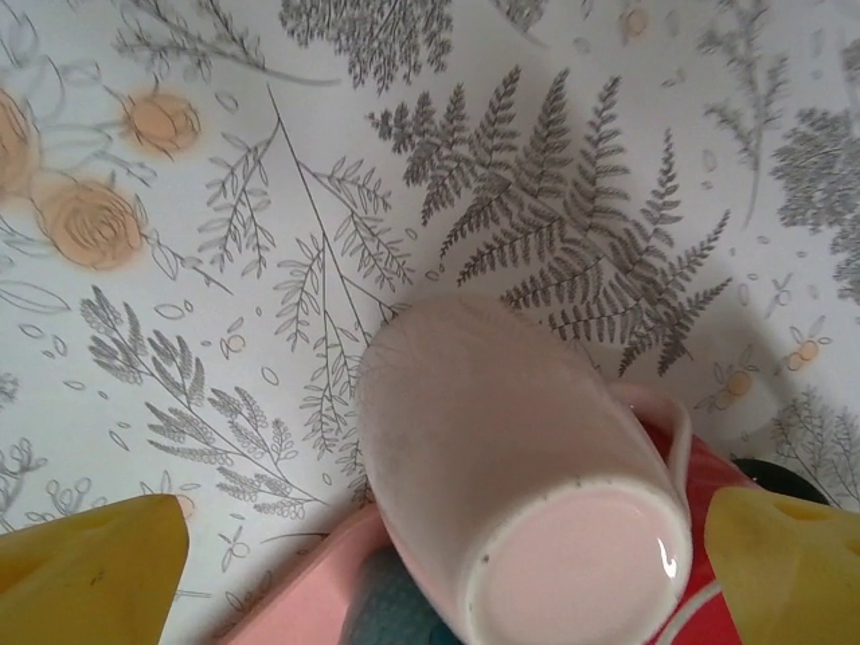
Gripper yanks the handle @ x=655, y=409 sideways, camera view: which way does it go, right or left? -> left
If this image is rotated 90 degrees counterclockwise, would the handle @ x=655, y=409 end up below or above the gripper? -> above
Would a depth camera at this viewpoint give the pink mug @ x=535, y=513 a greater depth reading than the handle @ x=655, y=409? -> no
